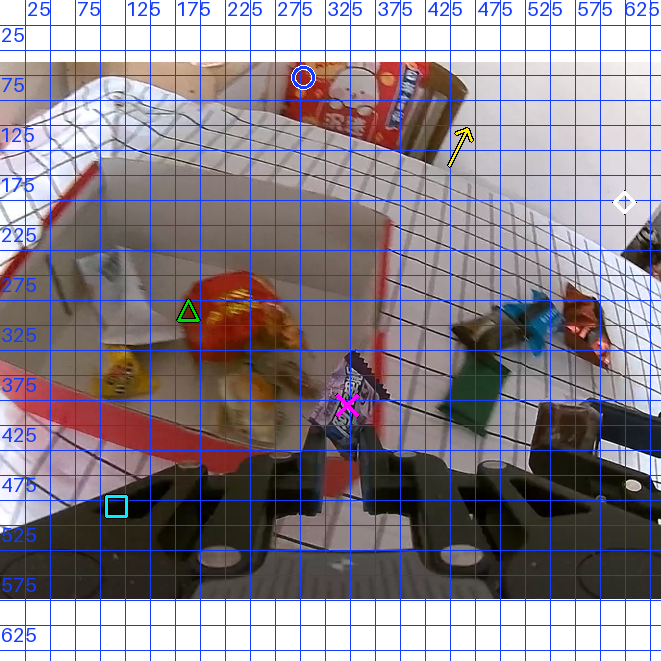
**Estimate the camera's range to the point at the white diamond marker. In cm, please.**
Approximately 108.4 centimetres.

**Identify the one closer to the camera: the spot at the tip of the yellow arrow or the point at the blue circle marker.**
The point at the blue circle marker.

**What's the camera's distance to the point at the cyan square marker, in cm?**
Approximately 7.2 centimetres.

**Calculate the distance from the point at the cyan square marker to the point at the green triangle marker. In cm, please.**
Approximately 26.5 centimetres.

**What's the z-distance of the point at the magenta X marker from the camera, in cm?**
Approximately 14.7 centimetres.

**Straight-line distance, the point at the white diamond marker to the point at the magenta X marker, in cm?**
Approximately 143.5 centimetres.

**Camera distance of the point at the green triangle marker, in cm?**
Approximately 32.2 centimetres.

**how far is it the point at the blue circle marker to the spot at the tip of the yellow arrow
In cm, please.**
Approximately 51.1 centimetres.

